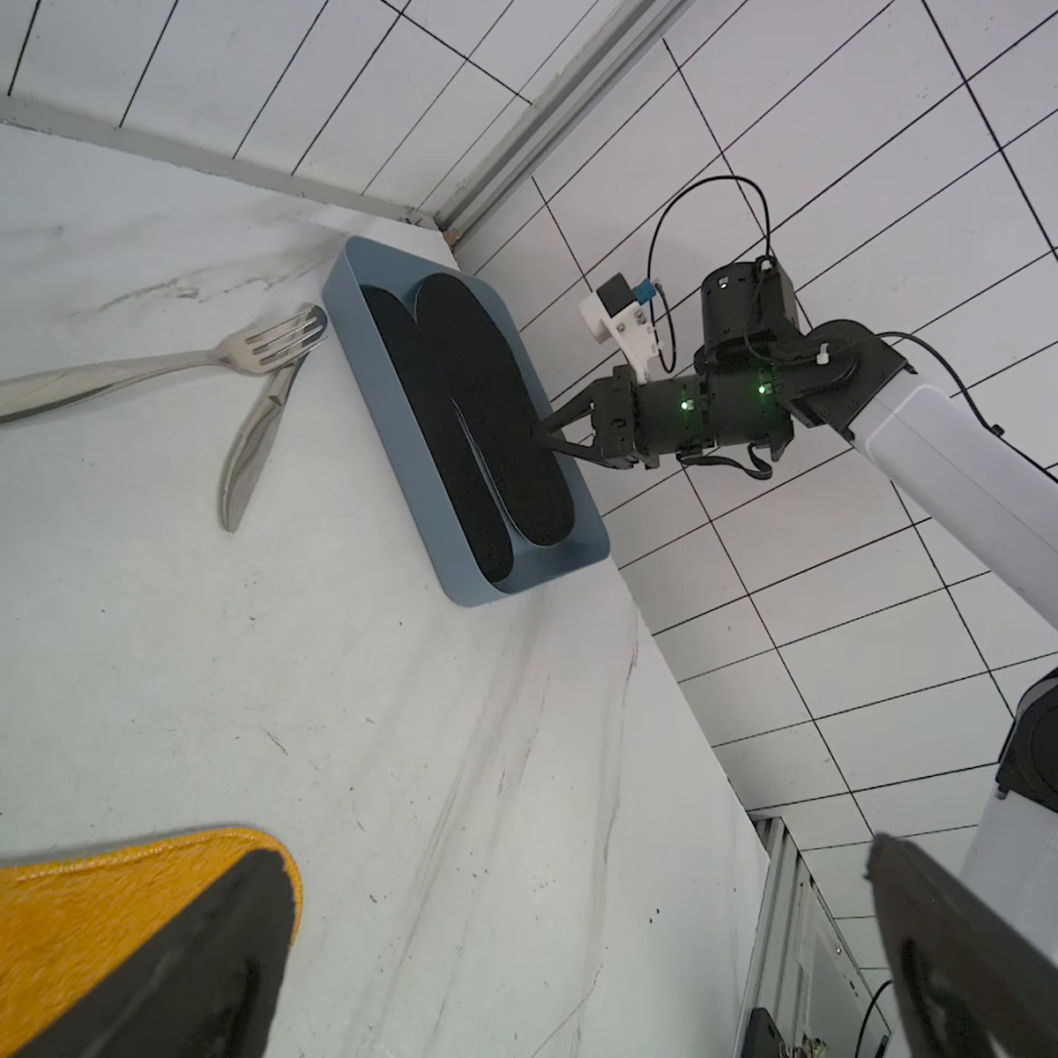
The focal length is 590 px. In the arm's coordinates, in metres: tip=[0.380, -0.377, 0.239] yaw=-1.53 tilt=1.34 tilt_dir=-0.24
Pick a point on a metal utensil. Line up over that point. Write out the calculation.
Metal utensil: pixel (256, 350)
Going straight down, the gripper lands at: (78, 996)
Error right in the image ≈ -0.051 m (measured parallel to the ground, though from here the point appears right of the landing spot)
Error up in the image ≈ 0.296 m
Image right, in the arm's axes = (cos(yaw), sin(yaw)) = (cos(-1.53), sin(-1.53)) = (0.041, -0.999)
Image up, in the arm's axes = (-sin(yaw), cos(yaw)) = (0.999, 0.041)
Move = error right × image right + error up × image up = -0.051 × (0.041, -0.999) + 0.296 × (0.999, 0.041) = (0.294, 0.063) m
Target = tip + move = (0.380, -0.377) + (0.294, 0.063) = (0.674, -0.314) m
Length of the move = √(0.294² + 0.063²) = 0.301 m
Already lined up (within 0.02 m)? 0.301 ≥ 0.02, so no
